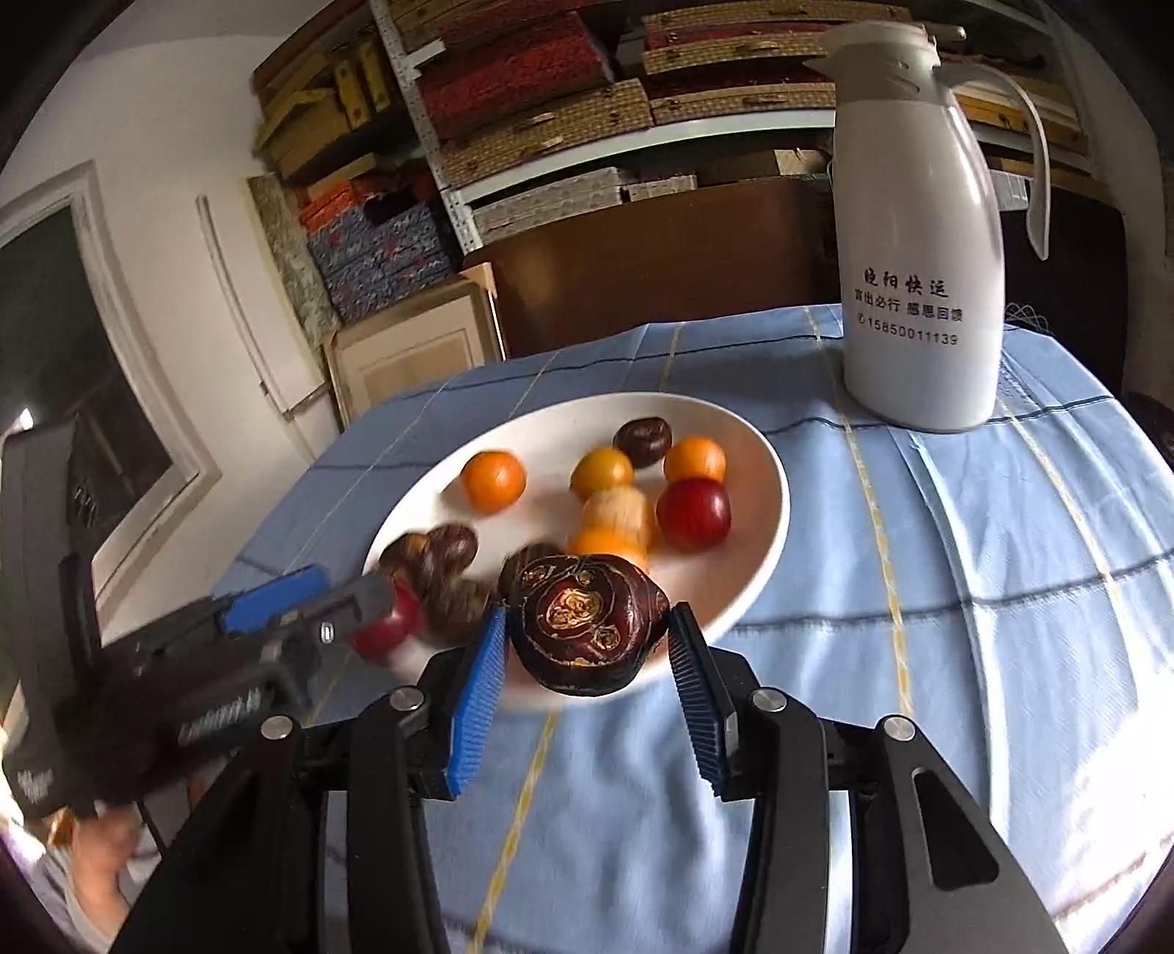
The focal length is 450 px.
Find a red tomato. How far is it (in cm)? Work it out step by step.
Pixel: (695, 505)
Edge pixels: (657, 521), (730, 507)
Apparent size = √((730 − 657)² + (521 − 507)²) = 74 px
True size ≈ 3.8 cm
Distance from the camera = focal length × true size / apparent size = 450 × 3.8 / 74 = 23.1 cm
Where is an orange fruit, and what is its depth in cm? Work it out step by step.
Pixel: (495, 475)
Edge pixels: (465, 492), (523, 466)
Apparent size = √((523 − 465)² + (492 − 466)²) = 64 px
True size ≈ 4.3 cm
Distance from the camera = focal length × true size / apparent size = 450 × 4.3 / 64 = 30.2 cm
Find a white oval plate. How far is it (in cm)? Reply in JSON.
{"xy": [719, 581], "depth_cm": 20.8}
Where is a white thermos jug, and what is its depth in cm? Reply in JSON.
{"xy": [919, 240], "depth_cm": 18.9}
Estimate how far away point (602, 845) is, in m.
0.138
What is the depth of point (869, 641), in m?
0.170
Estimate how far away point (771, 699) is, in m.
0.069
